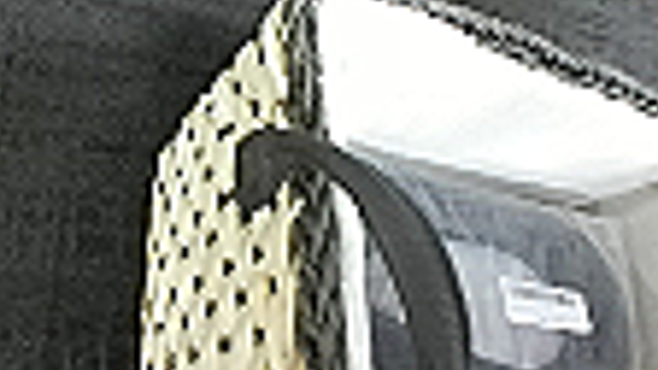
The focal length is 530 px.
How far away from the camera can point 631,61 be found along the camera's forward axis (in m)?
0.675

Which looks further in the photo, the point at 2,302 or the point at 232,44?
the point at 232,44

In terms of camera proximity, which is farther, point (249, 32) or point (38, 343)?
point (249, 32)

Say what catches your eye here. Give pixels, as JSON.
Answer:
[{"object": "basket", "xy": [226, 331]}, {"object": "white label", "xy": [543, 308]}]

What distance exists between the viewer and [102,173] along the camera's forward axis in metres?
0.344

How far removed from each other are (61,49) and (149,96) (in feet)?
0.201

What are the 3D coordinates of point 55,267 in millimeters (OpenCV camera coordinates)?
(-170, 51, 325)

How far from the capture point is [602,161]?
419 mm

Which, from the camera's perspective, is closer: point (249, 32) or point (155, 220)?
point (155, 220)

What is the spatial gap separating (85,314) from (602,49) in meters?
0.629

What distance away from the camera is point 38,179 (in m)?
0.324

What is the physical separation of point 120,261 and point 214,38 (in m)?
0.174

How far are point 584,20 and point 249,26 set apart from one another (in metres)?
0.435

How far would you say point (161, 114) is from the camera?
0.367m

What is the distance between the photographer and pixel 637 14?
68.9cm

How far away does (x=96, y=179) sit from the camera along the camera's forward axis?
0.342 meters

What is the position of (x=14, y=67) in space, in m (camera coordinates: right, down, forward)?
(-0.195, -0.073, 0.322)

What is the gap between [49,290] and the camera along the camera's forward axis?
12.69 inches
